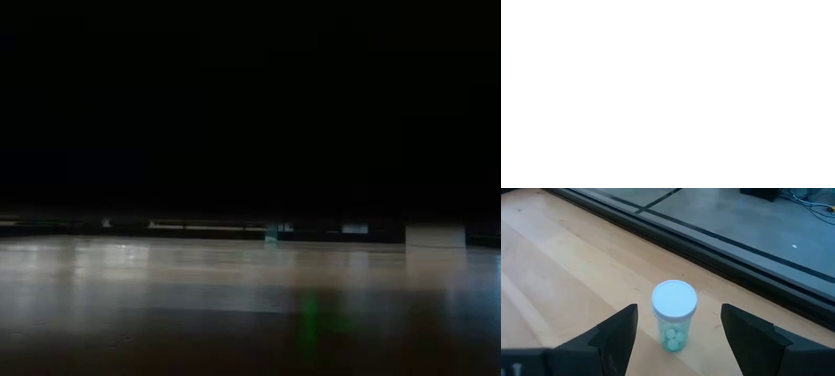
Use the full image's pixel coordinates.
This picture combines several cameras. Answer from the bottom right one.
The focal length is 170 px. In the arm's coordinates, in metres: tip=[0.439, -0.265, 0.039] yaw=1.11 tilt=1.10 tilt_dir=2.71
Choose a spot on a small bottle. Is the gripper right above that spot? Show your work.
Small bottle: at (674, 314)
Where the gripper would land: (685, 309)
Offset right in the picture ≈ -0.006 m
Offset up in the picture ≈ -0.012 m
Picture right, in the arm's axes = (cos(yaw), sin(yaw)) = (cos(1.11), sin(1.11)) = (0.445, 0.896)
Picture up, in the arm's axes = (-sin(yaw), cos(yaw)) = (-0.896, 0.445)
Move = offset right × picture right + offset up × picture up = -0.006 × (0.445, 0.896) + (-0.012) × (-0.896, 0.445) = (0.008, -0.011) m
Goal = tip + move = (0.439, -0.265) + (0.008, -0.011) = (0.447, -0.276) m
Distance to move = √(0.008² + (-0.011)²) = 0.014 m
Lined up (within 0.02 m)? 0.014 < 0.02, so yes
